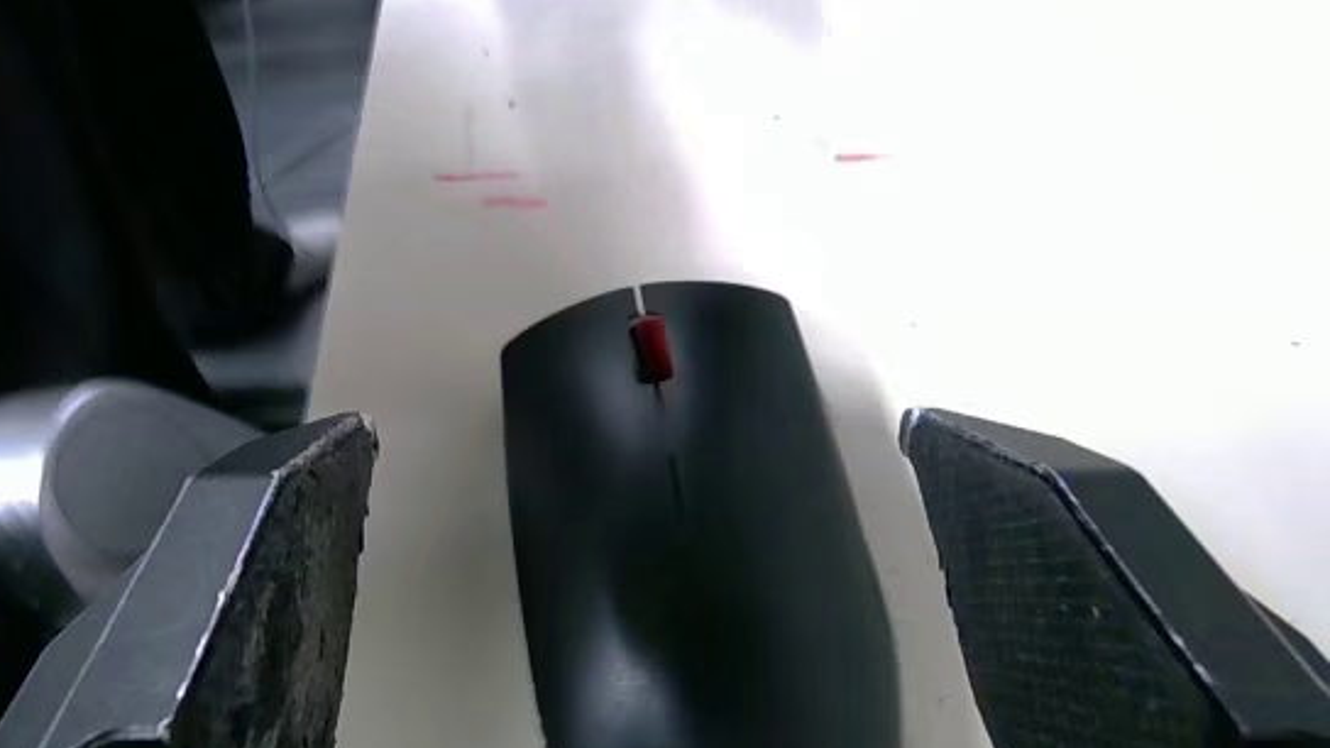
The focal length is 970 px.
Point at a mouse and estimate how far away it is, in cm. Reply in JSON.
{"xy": [702, 602], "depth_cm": 15.0}
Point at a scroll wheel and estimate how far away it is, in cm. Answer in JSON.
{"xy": [653, 353], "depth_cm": 17.5}
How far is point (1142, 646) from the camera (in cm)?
6.3
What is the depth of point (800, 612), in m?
0.151
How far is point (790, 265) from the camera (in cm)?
22.2
